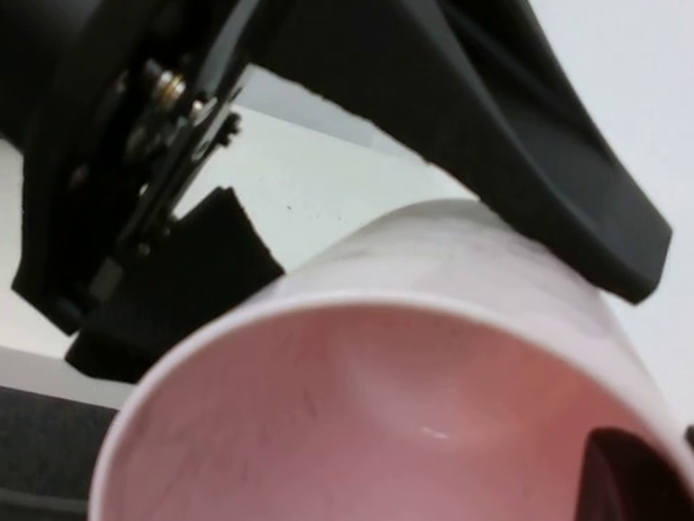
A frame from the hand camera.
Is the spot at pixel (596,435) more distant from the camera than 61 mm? yes
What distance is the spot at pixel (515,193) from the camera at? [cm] 14.8 cm
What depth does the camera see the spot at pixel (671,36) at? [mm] 684 mm
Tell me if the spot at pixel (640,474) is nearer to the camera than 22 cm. yes
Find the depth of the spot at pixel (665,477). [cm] 10.0 cm
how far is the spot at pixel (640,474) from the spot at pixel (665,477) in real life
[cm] 0.3 cm
